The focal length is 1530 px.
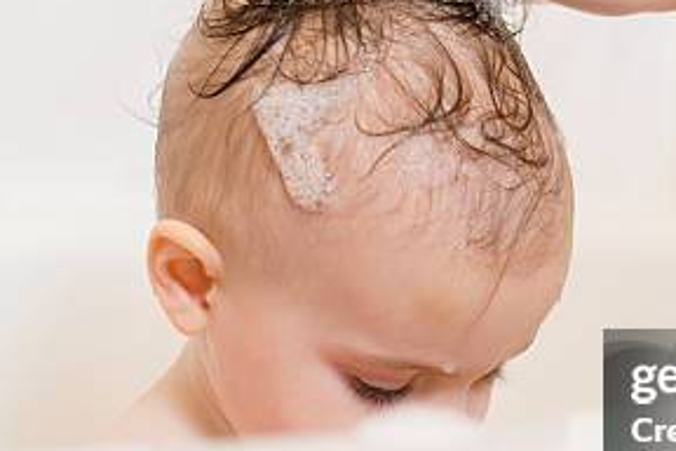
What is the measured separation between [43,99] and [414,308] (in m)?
0.46

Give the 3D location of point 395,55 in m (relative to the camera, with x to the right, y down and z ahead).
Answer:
(0.03, -0.08, 0.72)

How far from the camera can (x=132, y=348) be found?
0.93 m

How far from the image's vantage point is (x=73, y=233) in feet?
3.41

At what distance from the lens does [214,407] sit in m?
0.78

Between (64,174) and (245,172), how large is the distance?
13.7 inches

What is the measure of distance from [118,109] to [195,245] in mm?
278

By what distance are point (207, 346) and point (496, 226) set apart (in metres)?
0.17

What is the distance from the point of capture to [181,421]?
79 cm

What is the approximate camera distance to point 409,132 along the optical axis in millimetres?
715

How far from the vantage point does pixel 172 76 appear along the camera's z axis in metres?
0.85

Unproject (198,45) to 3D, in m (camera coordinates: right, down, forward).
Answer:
(-0.07, -0.10, 0.83)

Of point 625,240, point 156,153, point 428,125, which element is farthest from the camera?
point 625,240

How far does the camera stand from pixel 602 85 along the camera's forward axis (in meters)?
1.09

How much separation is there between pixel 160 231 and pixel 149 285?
0.12 m

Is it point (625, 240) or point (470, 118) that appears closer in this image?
point (470, 118)

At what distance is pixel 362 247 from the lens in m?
0.72

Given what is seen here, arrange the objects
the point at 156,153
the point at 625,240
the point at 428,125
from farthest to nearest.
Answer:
the point at 625,240 → the point at 156,153 → the point at 428,125

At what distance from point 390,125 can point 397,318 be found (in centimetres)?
9

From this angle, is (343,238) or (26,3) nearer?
(343,238)

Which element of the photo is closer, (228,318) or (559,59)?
(228,318)

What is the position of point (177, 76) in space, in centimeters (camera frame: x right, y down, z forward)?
(-9, -8, 84)

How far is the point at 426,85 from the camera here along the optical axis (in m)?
0.72
